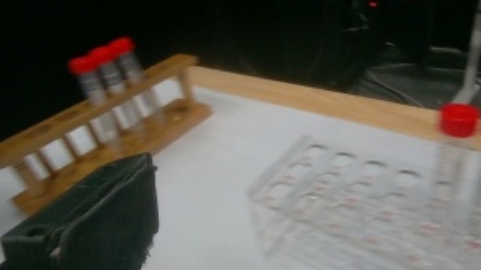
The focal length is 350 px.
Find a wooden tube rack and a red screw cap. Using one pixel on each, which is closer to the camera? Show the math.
Wooden tube rack: at (184, 111), depth ≈ 47.3 cm
Red screw cap: at (457, 113), depth ≈ 18.4 cm
Depths: 18.4 < 47.3
Answer: red screw cap
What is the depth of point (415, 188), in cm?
22.3
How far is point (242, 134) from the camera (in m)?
0.435
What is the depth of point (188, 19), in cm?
151.2
